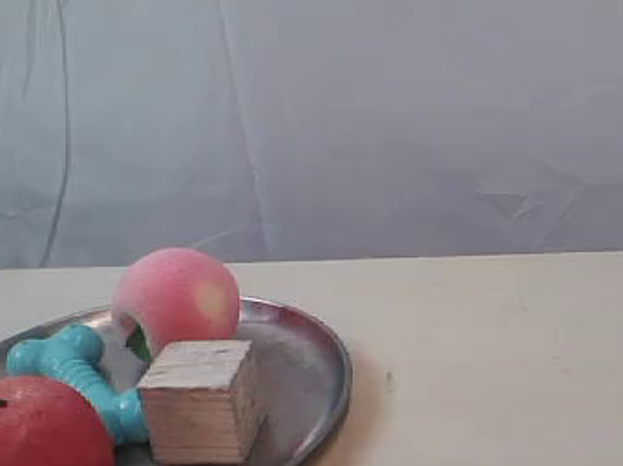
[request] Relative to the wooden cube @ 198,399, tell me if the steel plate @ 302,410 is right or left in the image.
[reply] right
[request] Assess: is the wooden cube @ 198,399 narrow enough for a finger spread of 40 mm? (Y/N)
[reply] N
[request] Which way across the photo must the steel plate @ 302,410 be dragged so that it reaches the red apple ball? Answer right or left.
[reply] left
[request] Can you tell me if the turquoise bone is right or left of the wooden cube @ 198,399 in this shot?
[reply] left
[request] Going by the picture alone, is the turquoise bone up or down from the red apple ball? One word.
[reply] up
